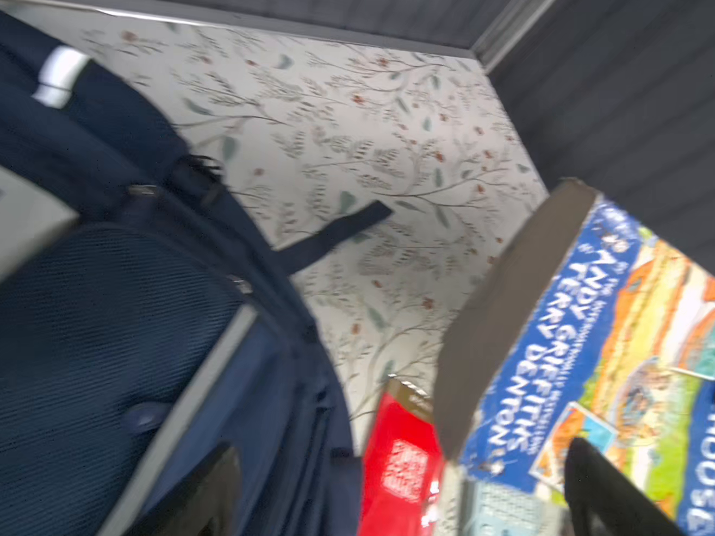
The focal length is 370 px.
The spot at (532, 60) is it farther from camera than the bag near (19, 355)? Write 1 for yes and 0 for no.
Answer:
1
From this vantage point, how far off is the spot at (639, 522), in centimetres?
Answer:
around 6.1 centimetres
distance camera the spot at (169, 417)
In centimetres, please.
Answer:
around 21.8 centimetres
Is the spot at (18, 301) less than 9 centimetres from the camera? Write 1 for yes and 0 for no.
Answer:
0
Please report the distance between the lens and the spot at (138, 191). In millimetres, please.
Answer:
around 257 millimetres
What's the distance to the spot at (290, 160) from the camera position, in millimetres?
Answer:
around 375 millimetres
